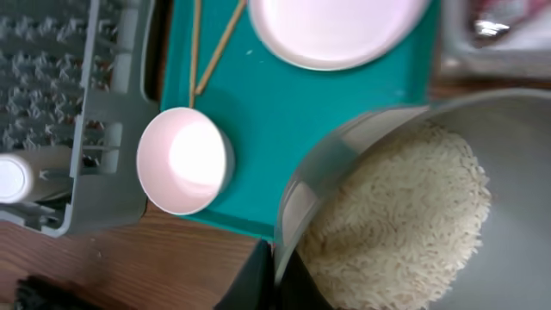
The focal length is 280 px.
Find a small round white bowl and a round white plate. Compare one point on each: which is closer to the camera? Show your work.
Small round white bowl: at (182, 161), depth ≈ 35.1 cm
Round white plate: at (336, 27), depth ≈ 29.8 cm
Compare the depths: 29.8 < 35.1
Answer: round white plate
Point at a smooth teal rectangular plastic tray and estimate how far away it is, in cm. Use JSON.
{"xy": [284, 113], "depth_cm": 32.2}
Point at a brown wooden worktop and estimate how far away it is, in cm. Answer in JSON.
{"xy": [130, 267], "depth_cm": 39.4}
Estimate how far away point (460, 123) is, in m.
0.117
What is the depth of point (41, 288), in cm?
43.9
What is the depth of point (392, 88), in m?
0.286
